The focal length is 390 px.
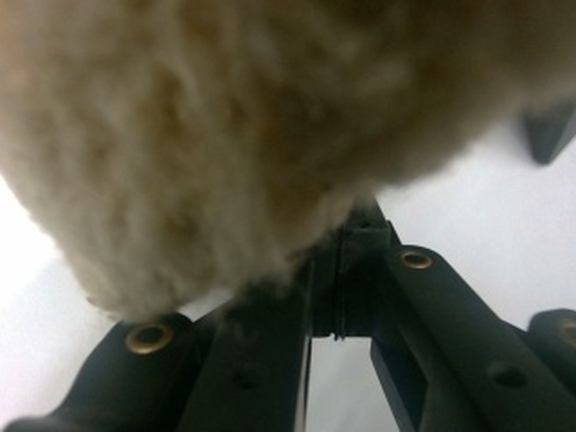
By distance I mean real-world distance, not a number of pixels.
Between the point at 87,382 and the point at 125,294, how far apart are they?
0.023 metres

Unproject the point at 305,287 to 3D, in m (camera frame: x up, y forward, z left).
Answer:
(-0.013, 0.073, -0.003)

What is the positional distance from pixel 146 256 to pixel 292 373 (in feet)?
0.119

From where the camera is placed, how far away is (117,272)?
2.94 inches

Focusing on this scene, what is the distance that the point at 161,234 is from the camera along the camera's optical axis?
7.3cm

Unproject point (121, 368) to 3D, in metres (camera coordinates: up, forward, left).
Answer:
(-0.022, 0.057, 0.024)

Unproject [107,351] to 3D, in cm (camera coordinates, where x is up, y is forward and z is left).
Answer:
(-2.1, 6.1, 2.8)

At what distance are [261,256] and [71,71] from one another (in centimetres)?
4.6

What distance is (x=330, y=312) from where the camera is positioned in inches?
3.55

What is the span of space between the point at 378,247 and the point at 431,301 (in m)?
0.021

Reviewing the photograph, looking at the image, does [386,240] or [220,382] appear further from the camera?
[386,240]

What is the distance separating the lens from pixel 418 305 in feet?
0.215

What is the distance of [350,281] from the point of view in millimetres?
87

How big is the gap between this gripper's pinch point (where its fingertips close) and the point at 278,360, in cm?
5.8

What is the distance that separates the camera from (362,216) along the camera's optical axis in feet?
0.292

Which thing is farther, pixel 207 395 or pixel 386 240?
pixel 386 240

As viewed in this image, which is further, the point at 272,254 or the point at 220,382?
the point at 272,254

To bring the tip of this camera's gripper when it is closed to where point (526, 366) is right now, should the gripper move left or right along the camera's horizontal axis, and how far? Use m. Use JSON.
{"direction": "right", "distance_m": 0.025}

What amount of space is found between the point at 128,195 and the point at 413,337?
0.055m

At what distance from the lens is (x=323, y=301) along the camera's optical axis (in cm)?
8.9

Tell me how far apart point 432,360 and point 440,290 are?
0.015 m

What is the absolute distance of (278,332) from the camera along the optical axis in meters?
0.062

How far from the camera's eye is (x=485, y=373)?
0.051 m

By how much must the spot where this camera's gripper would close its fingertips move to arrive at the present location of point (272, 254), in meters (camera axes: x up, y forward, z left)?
(-0.012, -0.031, 0.011)
